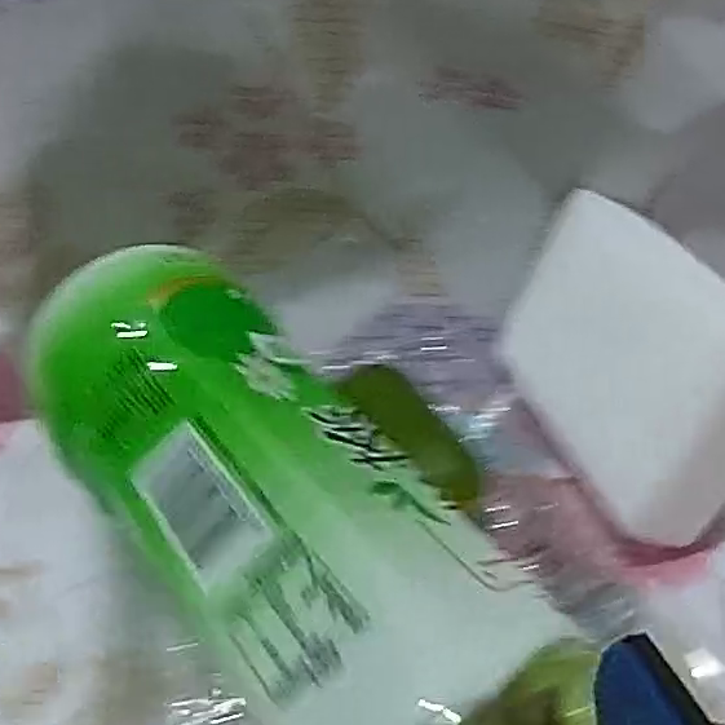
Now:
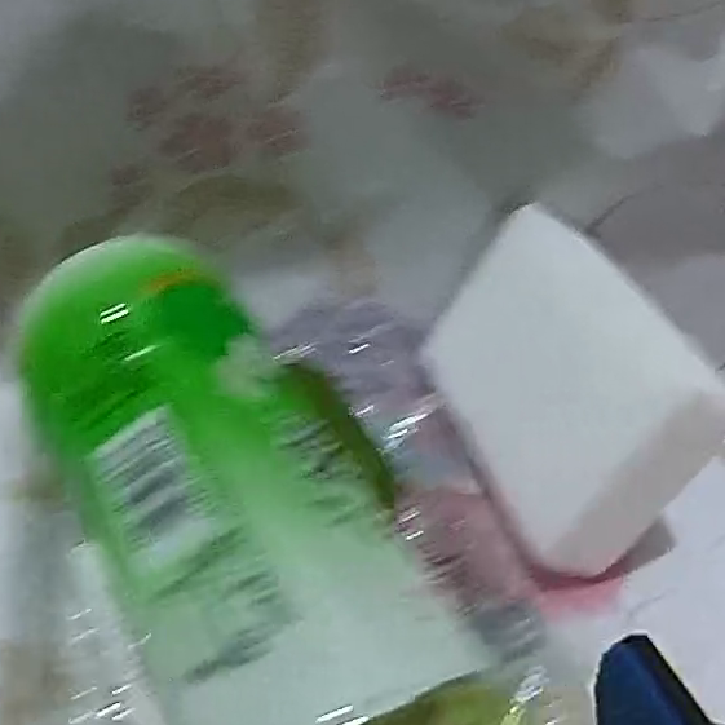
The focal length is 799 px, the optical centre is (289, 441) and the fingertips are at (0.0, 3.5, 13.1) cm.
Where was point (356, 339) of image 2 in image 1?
[432, 338]
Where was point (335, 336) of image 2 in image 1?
[411, 338]
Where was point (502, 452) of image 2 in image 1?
[581, 435]
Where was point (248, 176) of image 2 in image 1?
[307, 188]
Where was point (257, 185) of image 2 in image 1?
[318, 196]
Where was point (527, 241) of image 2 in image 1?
[584, 224]
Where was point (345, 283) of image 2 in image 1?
[416, 284]
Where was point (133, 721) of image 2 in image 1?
out of view
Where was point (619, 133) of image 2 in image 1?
[658, 107]
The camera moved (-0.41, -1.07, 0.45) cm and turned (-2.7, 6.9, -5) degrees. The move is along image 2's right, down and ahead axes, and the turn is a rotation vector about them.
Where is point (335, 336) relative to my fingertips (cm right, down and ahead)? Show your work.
Match in image 1: (411, 338)
Lens distortion: small
With the camera's turn undone = (411, 338) rotated by (2.7, -6.9, 5) degrees = (325, 308)
Disparity in y = 308 − 336 = -28 px
Pixels from centre = 308 − 441 = -133 px
Depth = (focal length × move down − pixels from centre × move ahead) ÷ disparity = (799 × (-1.07) − (-133) × 0.45) ÷ (-28) = (-854.93 − (-59.85)) ÷ (-28) = -795.08 ÷ (-28) = 28.4 cm
Right of the camera = (x − centre x) × depth ÷ focal length = (335 − 289) × 28.4 ÷ 799 = 1.6 cm
Down from the camera = (y − centre y) × depth ÷ focal length = (336 − 441) × 28.4 ÷ 799 = -3.7 cm
Offset = (right, down, depth) − fingertips = (1.6, -3.7, 28.4) − (0.0, 3.5, 13.1) = (1.6, -7.2, 15.3) cm
Between the fingers? no
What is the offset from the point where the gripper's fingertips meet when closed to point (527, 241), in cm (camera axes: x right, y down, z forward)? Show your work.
Match in image 1: (584, 224)
Lens distortion: too large to triangulate
Estimated depth ≈ 25.0 cm
Right of the camera ≈ 7.9 cm
Down from the camera ≈ -6.6 cm
Offset = (right, down, depth) − fingertips = (7.9, -6.6, 25.0) − (0.0, 3.5, 13.1) = (7.9, -10.1, 11.9) cm
Between the fingers? no
